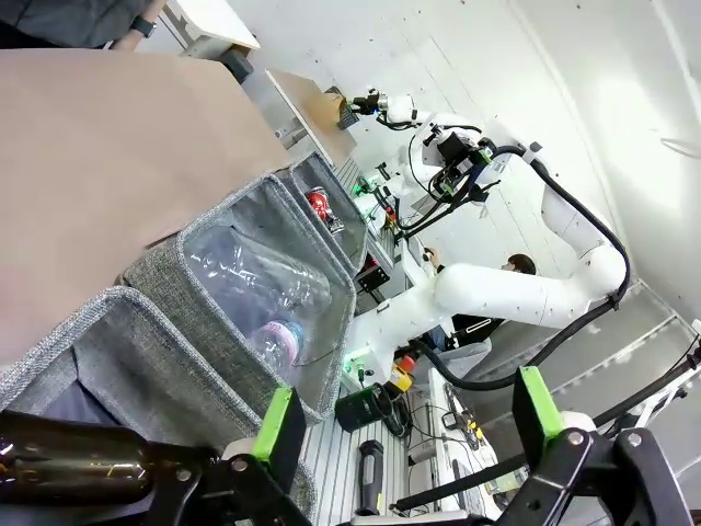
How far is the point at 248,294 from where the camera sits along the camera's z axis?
0.486 m

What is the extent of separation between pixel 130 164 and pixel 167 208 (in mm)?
71

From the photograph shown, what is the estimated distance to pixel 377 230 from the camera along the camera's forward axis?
2075 mm

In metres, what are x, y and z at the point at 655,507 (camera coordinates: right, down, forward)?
(0.063, 0.048, 0.057)

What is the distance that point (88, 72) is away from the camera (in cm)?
37.1

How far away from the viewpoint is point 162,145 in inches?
18.64

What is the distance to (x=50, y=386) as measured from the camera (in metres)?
0.206

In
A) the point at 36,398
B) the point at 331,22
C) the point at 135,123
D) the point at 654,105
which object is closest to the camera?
the point at 36,398

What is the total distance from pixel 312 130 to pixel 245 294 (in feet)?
4.864

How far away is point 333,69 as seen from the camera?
10.928 ft

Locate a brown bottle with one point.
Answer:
(71, 466)

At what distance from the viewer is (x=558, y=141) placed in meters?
3.246

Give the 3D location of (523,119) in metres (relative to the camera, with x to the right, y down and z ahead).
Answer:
(1.529, -1.518, 3.251)

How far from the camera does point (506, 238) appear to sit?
3541 millimetres

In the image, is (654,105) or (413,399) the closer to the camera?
(413,399)

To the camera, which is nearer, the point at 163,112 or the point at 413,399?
the point at 163,112

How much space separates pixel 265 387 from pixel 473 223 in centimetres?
346.5

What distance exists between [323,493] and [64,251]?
1.901ft
